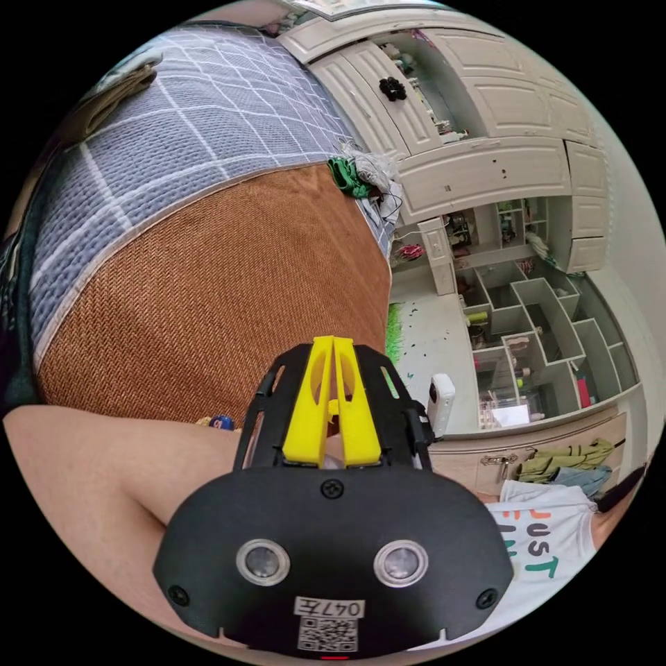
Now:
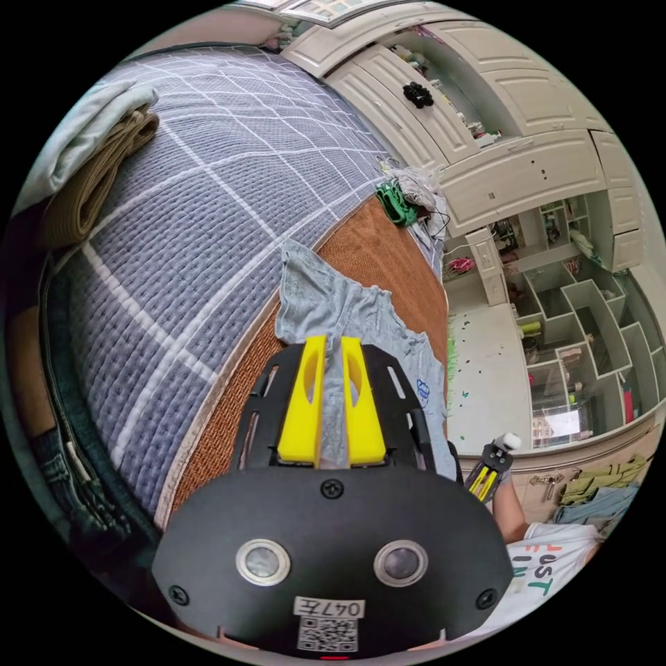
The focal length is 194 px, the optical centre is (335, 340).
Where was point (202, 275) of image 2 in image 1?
[151, 167]
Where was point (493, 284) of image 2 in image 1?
[442, 273]
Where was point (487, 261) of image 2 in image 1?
[437, 250]
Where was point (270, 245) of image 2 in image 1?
[210, 163]
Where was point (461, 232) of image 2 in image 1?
[414, 220]
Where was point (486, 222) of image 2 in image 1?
[440, 212]
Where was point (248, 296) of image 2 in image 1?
[180, 187]
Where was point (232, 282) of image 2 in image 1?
[171, 175]
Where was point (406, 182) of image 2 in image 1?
[362, 162]
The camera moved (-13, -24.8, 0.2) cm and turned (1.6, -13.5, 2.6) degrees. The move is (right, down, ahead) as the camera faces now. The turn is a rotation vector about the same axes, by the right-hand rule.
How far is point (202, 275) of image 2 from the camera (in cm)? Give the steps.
In image 1: (151, 167)
Lens distortion: too large to triangulate
Depth by eye ≈ 30.4 cm
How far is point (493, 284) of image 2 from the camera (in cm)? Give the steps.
In image 1: (442, 273)
Lens distortion: too large to triangulate
Depth by eye ≈ 248.2 cm
